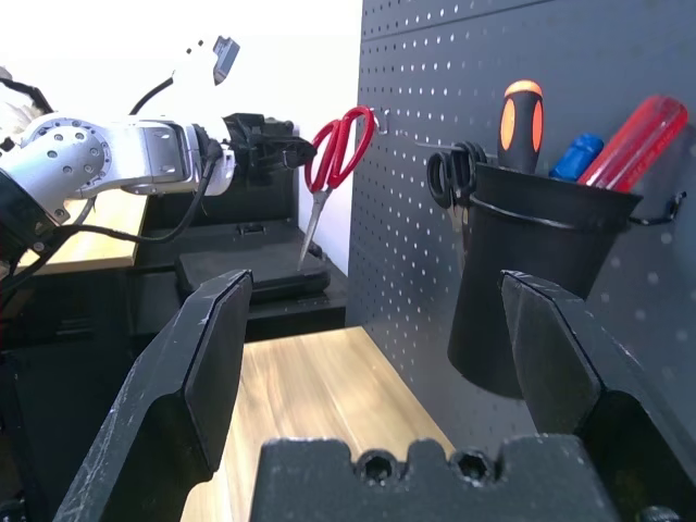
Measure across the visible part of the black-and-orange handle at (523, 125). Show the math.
True size ≈ 2.4 cm
Endpoints: (501, 122), (543, 128)
Apparent size = sqrt((543 - 501)^2 + (128 - 122)^2) = 42 px
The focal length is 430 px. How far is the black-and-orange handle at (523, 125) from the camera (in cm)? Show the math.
Distance = focal length * true size / apparent size = 430 * 2.4 / 42 = 24.6 cm
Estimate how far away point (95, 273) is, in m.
0.60
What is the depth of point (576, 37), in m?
0.29
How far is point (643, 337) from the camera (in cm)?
26.0
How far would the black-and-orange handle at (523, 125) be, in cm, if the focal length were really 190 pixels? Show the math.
Distance = focal length * true size / apparent size = 190 * 2.4 / 42 = 10.9 cm
